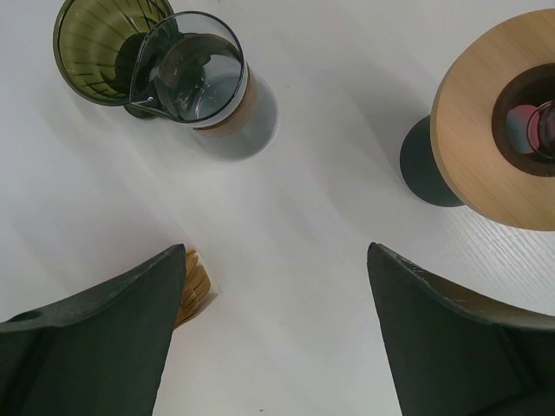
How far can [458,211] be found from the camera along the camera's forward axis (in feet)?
1.055

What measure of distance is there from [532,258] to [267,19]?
345 mm

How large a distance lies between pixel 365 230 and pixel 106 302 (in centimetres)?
27.7

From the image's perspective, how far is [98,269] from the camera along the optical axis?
361mm

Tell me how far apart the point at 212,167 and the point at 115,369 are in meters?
0.274

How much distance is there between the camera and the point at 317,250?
13.25 inches

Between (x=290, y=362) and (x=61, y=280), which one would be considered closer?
(x=290, y=362)

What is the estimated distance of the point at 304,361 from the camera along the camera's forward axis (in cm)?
34.0

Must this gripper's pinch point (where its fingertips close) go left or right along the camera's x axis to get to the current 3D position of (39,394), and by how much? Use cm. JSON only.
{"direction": "left", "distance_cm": 4.3}

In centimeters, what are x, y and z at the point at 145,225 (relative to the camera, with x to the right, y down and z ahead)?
(-14.2, 1.6, 35.4)

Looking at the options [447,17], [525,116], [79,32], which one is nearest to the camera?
[525,116]

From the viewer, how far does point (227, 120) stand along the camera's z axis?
24.0cm

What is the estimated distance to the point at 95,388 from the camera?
0.077 metres

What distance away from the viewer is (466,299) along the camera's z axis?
0.085m

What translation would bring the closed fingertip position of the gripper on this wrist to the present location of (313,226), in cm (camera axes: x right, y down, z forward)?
(3.4, -0.2, 18.7)

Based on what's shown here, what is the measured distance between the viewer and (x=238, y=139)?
341 mm

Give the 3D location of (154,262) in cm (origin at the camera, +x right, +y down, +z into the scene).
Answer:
(-4.5, 1.8, 12.0)

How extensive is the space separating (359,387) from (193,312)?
0.594 feet

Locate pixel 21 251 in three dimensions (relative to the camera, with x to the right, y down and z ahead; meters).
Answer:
(-0.286, 0.045, 0.369)

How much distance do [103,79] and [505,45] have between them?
0.306 metres

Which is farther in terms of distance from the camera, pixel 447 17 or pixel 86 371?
pixel 447 17

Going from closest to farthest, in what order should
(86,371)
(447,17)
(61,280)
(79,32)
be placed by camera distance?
1. (86,371)
2. (79,32)
3. (447,17)
4. (61,280)

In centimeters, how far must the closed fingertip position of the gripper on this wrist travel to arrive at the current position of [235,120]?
13.4

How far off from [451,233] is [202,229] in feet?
0.804

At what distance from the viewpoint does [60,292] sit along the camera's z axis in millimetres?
366

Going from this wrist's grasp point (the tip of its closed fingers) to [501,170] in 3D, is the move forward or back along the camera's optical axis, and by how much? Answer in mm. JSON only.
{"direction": "forward", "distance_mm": 37}

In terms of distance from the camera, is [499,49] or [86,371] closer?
[86,371]
